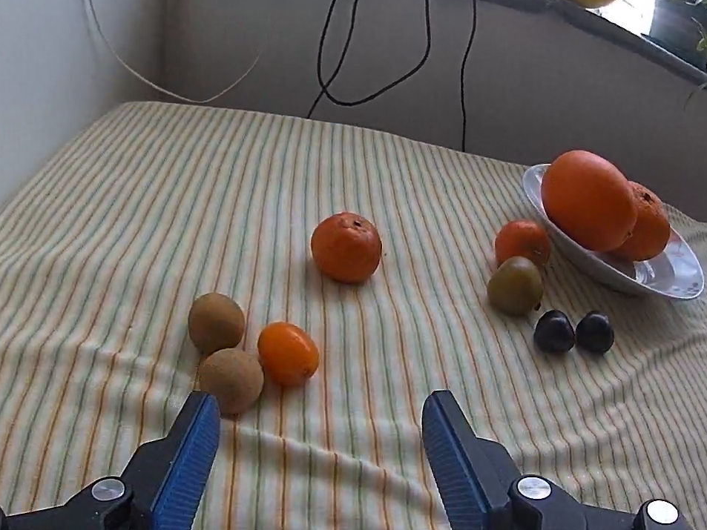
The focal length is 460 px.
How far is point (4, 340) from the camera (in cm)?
17.4
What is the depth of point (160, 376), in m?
0.178
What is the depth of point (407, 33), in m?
0.476
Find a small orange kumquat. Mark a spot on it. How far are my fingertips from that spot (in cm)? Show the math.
Where the fingertips would meet: at (320, 401), depth: about 13.1 cm
Small orange kumquat: at (288, 353), depth: about 18.3 cm
Forward = object depth - fingertip depth = 18.3 - 13.1 = 5.2 cm
Right of the fingertips: about -1.3 cm
Down from the fingertips: about -0.6 cm
Total distance = sqrt(forward^2 + right^2 + down^2) = sqrt(5.2^2 + (-1.3)^2 + (-0.6)^2) = 5.4 cm
